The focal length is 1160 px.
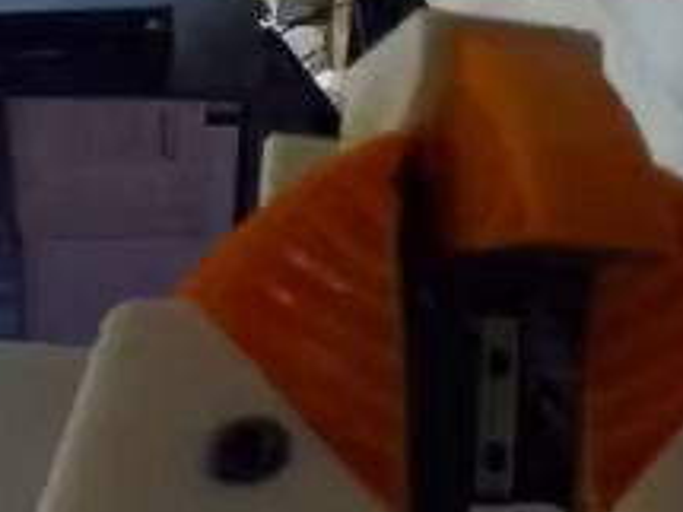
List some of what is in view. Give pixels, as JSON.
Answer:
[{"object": "wedge", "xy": [519, 128]}]

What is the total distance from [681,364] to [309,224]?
4.9 cm

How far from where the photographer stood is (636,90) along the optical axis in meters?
0.472

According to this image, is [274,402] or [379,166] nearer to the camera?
[274,402]

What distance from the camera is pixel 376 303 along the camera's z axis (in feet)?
0.438

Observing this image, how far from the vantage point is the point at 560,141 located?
5.43 inches

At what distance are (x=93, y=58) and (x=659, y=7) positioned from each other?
4.663 feet

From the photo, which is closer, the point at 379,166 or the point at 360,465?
the point at 360,465

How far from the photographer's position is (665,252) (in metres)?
0.133

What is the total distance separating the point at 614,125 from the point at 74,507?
0.076 m

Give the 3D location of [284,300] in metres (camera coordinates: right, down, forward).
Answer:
(-0.006, 0.005, 0.134)

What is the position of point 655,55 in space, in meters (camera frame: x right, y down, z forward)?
(0.127, -0.080, 0.453)

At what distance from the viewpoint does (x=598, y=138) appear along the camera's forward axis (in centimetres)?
13.9

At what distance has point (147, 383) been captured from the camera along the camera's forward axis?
124mm

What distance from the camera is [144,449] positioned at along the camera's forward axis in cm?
11.8

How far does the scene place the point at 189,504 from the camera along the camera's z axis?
11.2cm

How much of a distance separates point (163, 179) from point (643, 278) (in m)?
1.071
